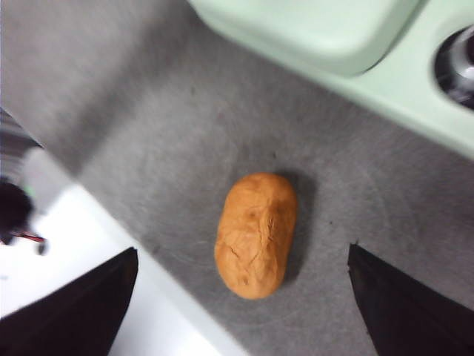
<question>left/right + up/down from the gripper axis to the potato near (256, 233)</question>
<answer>0.9 centimeters to the right; 4.9 centimeters down.</answer>
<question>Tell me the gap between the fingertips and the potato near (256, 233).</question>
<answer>10.9 centimeters.</answer>
